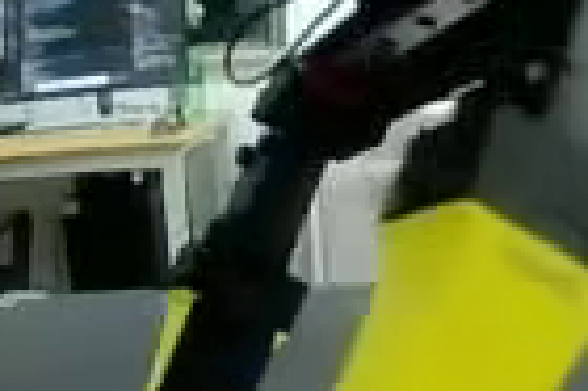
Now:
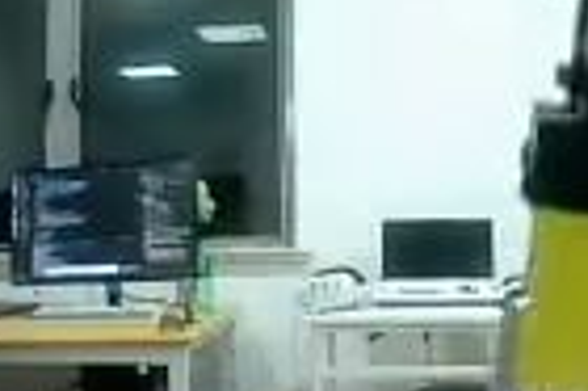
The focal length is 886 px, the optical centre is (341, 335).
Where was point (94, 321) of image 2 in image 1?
[86, 132]
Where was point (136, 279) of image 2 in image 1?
[127, 88]
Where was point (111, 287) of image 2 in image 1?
[102, 98]
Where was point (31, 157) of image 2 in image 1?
out of view
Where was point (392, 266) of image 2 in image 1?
hidden
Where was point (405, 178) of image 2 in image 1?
out of view
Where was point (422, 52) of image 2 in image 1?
out of view
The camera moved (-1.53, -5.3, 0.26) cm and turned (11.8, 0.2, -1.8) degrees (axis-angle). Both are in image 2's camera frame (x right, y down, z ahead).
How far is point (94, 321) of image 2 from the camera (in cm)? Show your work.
Same point in image 1: (86, 132)
Lens distortion: too large to triangulate
Depth ≈ 226.9 cm
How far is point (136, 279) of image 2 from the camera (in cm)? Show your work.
Same point in image 1: (127, 88)
Lens distortion: too large to triangulate
Depth ≈ 242.8 cm
